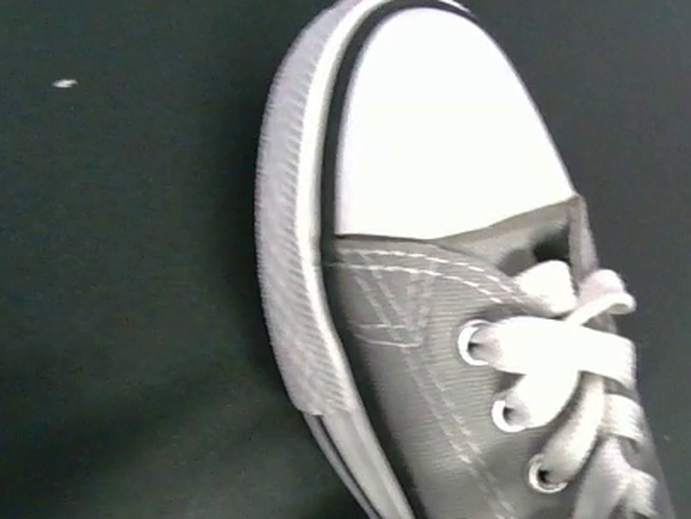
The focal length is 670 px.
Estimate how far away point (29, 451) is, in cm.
12.1
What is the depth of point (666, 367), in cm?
25.1
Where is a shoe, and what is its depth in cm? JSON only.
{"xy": [458, 371], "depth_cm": 13.2}
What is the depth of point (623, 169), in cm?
24.6
